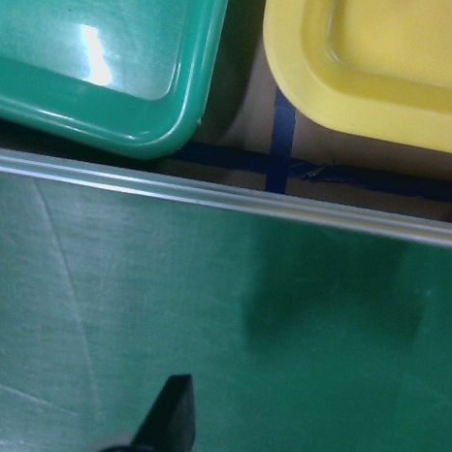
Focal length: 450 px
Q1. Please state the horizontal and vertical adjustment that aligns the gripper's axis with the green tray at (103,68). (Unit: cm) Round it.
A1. left: 10 centimeters, then up: 12 centimeters

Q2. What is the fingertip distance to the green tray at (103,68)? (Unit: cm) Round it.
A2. 16 centimeters

